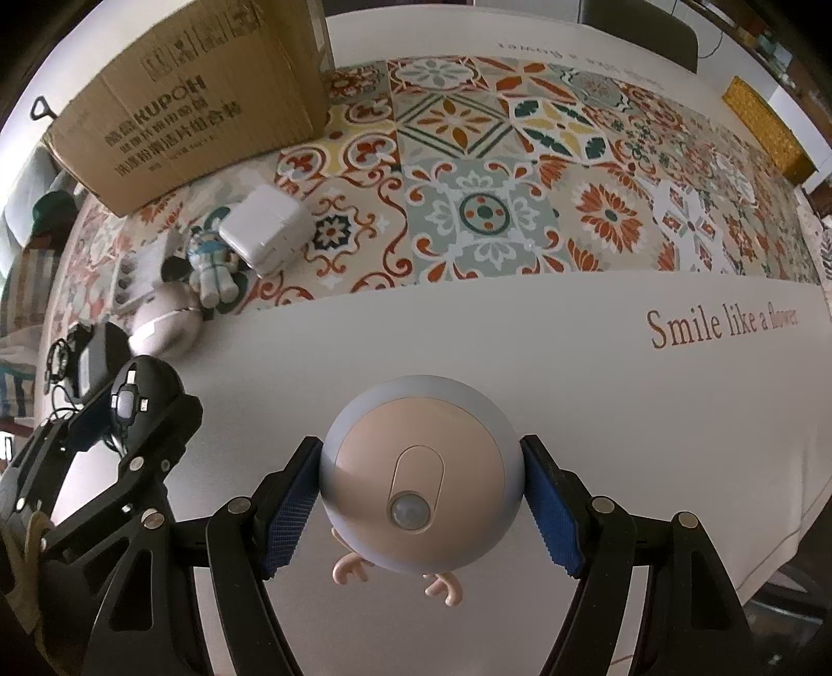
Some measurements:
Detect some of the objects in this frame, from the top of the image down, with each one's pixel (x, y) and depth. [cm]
- small toy figurine: [213, 262], 15.4 cm
- pink round object: [168, 322], 13.7 cm
- small toy figurine: [424, 475], 8.9 cm

